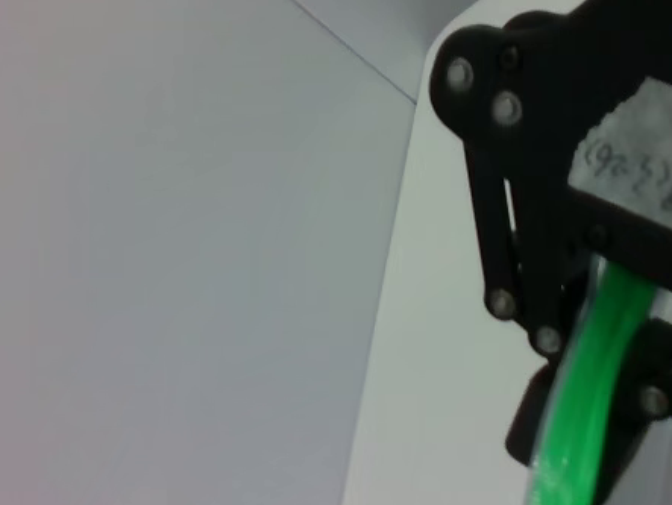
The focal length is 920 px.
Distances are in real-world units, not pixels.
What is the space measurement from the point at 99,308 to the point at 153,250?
1.76 inches

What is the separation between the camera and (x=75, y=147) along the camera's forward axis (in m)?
0.442

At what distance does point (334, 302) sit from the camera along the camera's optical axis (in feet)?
1.724

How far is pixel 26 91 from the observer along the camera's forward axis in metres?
0.434

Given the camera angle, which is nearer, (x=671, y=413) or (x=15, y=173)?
(x=671, y=413)

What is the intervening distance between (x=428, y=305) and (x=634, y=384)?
38.5 cm

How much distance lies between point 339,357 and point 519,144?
393 mm

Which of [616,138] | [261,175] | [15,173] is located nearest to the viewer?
[616,138]

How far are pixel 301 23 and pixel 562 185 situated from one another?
48.4cm

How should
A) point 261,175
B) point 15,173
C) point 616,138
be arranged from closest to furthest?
point 616,138, point 15,173, point 261,175

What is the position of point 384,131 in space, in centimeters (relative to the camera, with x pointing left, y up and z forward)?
(-3.2, 8.1, 61.0)

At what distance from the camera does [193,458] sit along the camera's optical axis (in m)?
0.431

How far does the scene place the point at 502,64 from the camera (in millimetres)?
124

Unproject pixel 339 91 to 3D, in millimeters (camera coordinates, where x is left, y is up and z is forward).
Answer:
(-2, 104, 592)

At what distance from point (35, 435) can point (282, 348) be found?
5.71 inches

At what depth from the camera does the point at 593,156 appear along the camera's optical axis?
12.4 centimetres

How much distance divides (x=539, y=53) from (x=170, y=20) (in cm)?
42.1

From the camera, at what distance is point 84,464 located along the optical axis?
0.394 metres

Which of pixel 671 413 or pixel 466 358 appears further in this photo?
pixel 466 358

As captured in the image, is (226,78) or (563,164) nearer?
(563,164)

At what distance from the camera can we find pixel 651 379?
0.449 ft

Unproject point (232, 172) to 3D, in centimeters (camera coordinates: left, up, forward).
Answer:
(5.7, 4.4, 50.6)

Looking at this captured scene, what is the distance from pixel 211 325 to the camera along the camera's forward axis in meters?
0.463
